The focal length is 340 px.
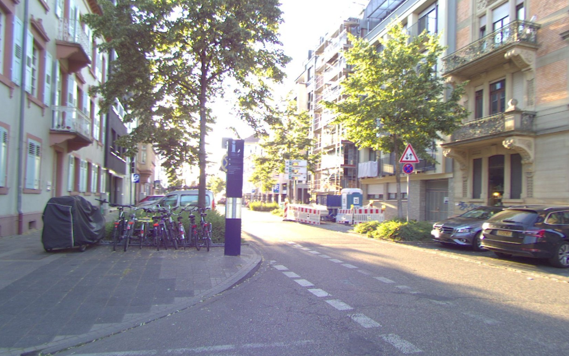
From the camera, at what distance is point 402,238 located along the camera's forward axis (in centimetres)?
1284

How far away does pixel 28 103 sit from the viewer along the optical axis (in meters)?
11.5

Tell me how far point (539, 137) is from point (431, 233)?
7534 mm

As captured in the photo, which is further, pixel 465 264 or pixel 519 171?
pixel 519 171

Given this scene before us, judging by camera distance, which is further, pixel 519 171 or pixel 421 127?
pixel 519 171

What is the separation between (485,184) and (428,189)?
4.48 m

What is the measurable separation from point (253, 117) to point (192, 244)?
7084 mm

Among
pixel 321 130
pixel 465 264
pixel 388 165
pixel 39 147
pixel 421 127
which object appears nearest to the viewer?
pixel 465 264

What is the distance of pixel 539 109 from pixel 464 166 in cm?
455

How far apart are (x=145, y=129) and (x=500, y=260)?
11.8 metres

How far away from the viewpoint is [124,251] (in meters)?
8.06

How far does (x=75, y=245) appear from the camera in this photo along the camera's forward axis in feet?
28.2

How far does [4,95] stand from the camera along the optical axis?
9.94 m

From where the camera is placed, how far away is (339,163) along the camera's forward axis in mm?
29350

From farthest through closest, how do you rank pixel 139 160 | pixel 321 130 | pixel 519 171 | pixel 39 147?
pixel 139 160 > pixel 321 130 > pixel 519 171 > pixel 39 147

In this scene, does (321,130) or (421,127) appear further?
(321,130)

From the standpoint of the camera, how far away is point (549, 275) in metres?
7.49

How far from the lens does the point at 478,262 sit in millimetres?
8795

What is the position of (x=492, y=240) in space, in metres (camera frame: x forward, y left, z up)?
(9.26, -5.61, -1.63)

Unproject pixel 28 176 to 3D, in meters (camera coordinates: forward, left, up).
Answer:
(11.62, 8.85, 0.03)

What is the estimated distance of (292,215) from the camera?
23.4 m

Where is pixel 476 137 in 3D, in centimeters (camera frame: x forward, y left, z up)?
(1679, -932, 186)

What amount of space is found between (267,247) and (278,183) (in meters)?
42.8
